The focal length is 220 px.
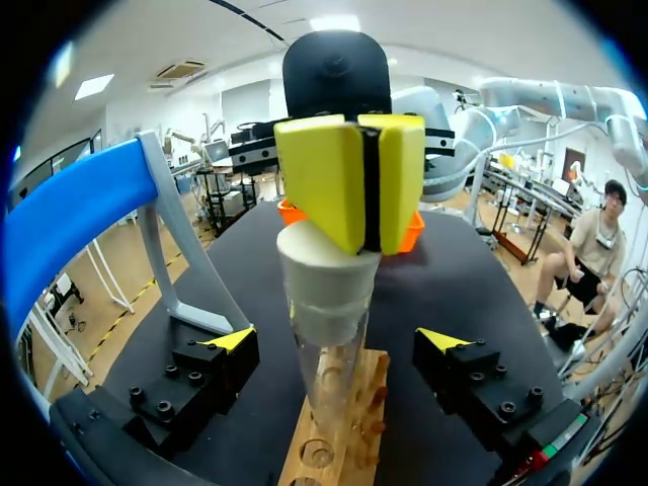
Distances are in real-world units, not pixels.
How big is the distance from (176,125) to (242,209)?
3589 millimetres

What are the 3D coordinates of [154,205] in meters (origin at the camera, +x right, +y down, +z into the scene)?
(-0.177, -0.047, 0.152)

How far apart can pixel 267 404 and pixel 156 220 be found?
24.8 centimetres

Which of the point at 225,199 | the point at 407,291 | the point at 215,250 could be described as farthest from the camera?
the point at 225,199

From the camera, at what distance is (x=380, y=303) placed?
31.8 centimetres

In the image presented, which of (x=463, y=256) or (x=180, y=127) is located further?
(x=180, y=127)

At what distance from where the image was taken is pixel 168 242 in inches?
79.05

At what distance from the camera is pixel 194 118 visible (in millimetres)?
3803

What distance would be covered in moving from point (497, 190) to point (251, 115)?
620.9cm

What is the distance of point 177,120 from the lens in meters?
3.281

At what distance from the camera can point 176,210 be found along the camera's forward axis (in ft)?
0.540

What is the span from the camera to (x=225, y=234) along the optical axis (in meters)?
0.504

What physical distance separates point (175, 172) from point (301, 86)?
10.049 ft

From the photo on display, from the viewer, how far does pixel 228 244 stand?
1.518 feet

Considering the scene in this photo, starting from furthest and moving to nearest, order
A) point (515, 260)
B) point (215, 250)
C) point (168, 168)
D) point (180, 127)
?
point (180, 127), point (515, 260), point (215, 250), point (168, 168)

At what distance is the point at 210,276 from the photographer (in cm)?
20.4

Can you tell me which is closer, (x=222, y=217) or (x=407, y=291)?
(x=407, y=291)

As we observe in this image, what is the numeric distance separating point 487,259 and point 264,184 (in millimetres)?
3823

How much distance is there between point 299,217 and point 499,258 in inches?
86.04

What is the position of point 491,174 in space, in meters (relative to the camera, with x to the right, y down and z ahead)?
(1.871, -0.932, 1.930)

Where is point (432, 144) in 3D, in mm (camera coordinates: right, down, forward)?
(60, -66, 109)

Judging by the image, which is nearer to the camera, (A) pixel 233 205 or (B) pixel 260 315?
(B) pixel 260 315

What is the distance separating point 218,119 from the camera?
2.480 metres
